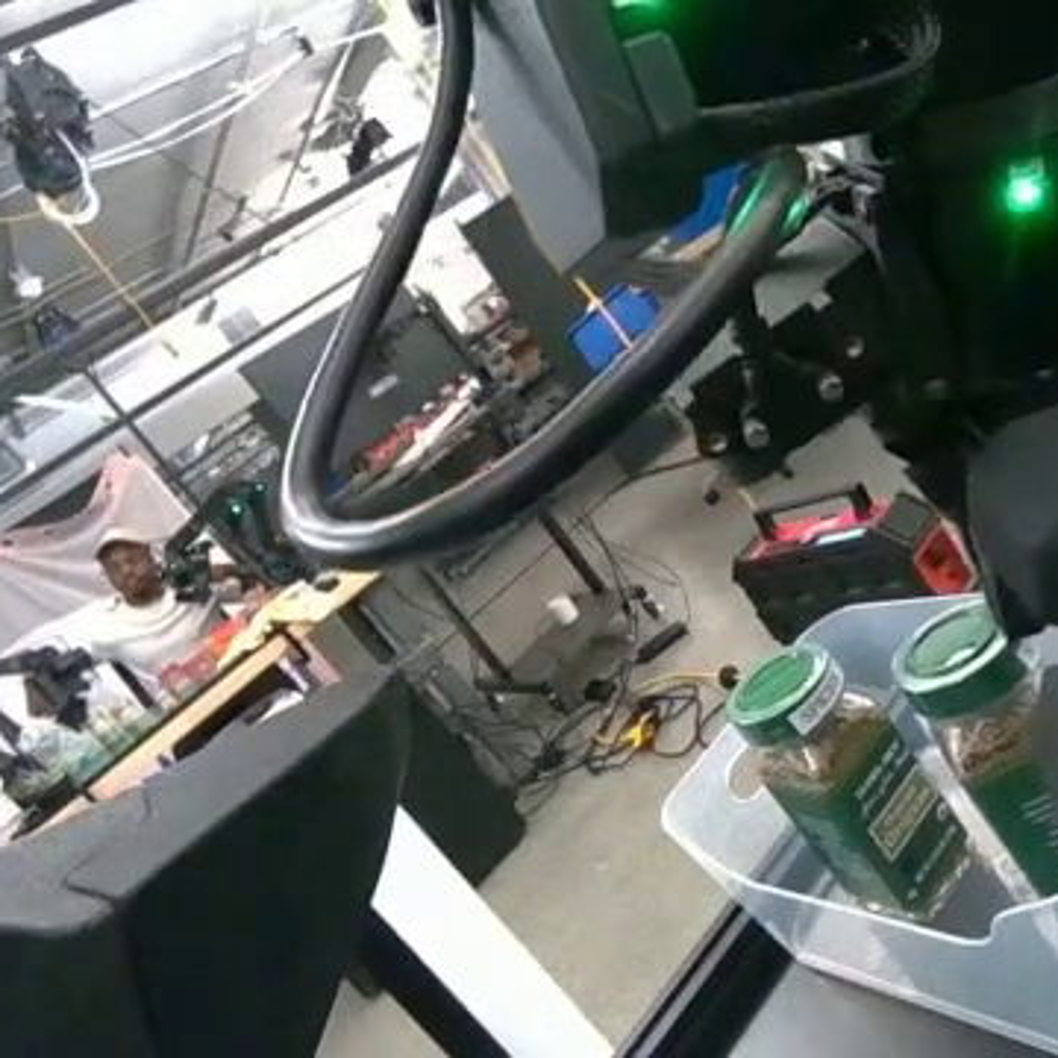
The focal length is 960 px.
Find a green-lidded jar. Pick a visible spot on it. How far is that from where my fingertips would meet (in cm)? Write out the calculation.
Where the fingertips would meet: at (728, 704), depth ~ 11.0 cm
Green-lidded jar: at (839, 765), depth ~ 34.1 cm
Forward = object depth - fingertip depth = 34.1 - 11.0 = 23.1 cm
Right of the fingertips ~ 6.1 cm
Down from the fingertips ~ 6.3 cm
Straight-line distance = sqrt(forward**2 + right**2 + down**2) = sqrt(23.1**2 + 6.1**2 + 6.3**2) = 24.7 cm
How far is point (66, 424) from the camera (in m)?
4.095
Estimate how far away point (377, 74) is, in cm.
496.1
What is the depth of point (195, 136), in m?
4.459
